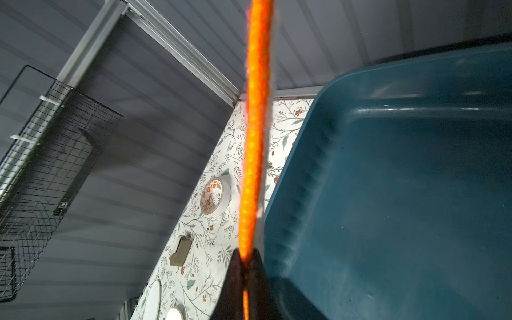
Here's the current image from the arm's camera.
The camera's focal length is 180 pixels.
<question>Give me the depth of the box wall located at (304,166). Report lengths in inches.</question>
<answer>10.8 inches</answer>
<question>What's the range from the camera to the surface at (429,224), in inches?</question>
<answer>7.3 inches</answer>
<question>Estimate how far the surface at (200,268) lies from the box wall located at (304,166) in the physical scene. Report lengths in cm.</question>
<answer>31.9 centimeters</answer>
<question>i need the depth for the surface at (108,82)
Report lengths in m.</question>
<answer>0.454 meters</answer>
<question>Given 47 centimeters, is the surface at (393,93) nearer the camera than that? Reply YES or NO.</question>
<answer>YES</answer>
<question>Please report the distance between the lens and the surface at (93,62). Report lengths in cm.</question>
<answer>43.2 centimeters</answer>
